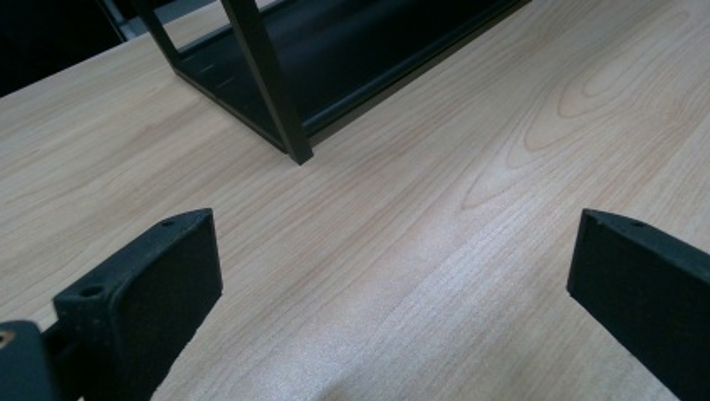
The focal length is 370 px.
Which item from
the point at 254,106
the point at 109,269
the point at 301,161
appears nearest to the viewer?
the point at 109,269

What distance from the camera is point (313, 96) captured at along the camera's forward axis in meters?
0.263

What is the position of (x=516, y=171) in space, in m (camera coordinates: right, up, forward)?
(0.086, 0.015, 0.194)

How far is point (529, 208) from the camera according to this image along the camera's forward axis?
0.177 metres

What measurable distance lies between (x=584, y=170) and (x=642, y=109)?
6.4 centimetres

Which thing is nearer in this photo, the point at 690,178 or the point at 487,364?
the point at 487,364

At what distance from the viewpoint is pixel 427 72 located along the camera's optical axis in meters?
0.279

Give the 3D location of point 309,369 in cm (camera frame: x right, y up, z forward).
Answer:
(-1.8, -6.8, 14.5)

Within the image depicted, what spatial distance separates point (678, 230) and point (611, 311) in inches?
4.27

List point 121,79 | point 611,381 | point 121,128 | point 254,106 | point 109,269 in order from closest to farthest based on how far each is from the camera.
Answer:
point 109,269 < point 611,381 < point 254,106 < point 121,128 < point 121,79

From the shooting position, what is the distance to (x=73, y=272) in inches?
8.31

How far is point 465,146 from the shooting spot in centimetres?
21.6

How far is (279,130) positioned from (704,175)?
21.6 centimetres

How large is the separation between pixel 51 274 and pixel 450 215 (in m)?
0.233

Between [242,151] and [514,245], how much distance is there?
186 millimetres

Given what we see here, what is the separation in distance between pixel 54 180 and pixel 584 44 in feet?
1.381

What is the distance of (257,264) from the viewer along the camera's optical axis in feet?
0.615

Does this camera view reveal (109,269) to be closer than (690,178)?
Yes

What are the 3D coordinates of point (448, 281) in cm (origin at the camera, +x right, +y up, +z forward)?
(4.1, -3.5, 15.9)

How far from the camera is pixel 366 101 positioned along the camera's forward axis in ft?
0.863

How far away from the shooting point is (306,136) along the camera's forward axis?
0.738 ft

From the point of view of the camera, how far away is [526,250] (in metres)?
0.162

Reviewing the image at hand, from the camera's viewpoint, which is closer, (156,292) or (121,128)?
(156,292)
